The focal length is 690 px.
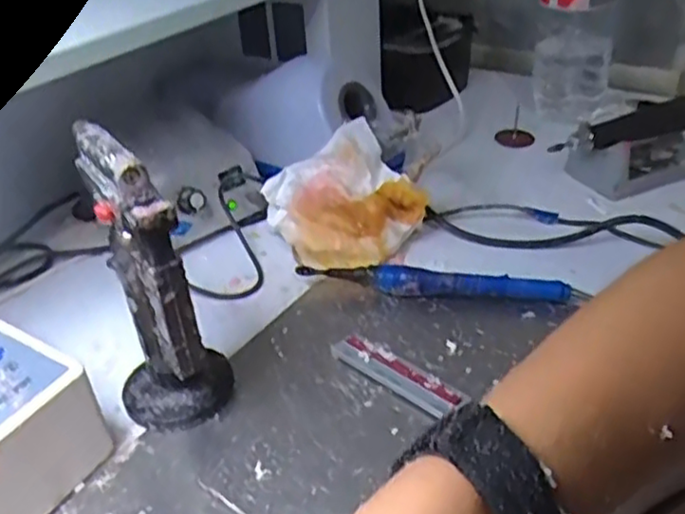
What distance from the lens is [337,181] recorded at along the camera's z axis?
19.98 inches

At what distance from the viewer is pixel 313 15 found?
0.617 m

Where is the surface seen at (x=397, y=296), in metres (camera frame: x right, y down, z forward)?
(0.035, 0.026, 0.447)

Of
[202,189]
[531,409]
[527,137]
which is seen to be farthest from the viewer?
[527,137]

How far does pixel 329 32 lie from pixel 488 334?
1.099 ft

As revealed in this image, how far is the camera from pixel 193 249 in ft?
1.689

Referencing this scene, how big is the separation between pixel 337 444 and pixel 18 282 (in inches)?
11.38

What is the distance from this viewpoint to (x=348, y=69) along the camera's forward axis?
63.7 centimetres

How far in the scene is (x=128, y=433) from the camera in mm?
363

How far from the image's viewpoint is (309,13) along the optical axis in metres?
0.617

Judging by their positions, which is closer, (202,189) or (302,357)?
(302,357)

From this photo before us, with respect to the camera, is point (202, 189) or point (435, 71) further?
point (435, 71)

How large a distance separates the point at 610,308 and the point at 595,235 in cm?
25.6

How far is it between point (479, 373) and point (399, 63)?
0.449m

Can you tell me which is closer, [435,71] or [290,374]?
[290,374]

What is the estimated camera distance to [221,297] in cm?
46.4

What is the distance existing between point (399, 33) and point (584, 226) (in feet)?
1.051

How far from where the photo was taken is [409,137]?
1.711ft

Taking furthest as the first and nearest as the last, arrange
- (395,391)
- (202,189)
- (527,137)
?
(527,137) → (202,189) → (395,391)

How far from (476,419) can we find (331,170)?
337 millimetres

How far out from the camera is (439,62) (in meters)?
0.683

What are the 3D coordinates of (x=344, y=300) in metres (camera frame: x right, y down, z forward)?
(0.002, 0.028, 0.452)

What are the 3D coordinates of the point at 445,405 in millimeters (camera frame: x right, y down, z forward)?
(54, 77, 359)
